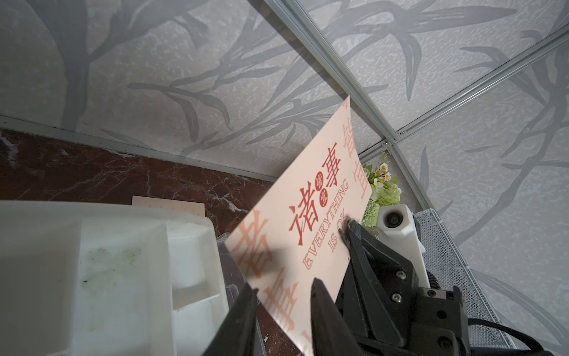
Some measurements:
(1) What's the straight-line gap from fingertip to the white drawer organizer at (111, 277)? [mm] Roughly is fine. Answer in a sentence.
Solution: The straight-line distance between the gripper tips and the white drawer organizer is 152 mm.
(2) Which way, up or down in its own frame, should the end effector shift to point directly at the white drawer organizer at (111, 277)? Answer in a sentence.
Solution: To aim directly at the white drawer organizer at (111, 277), the end effector must shift, in its own frame, down.
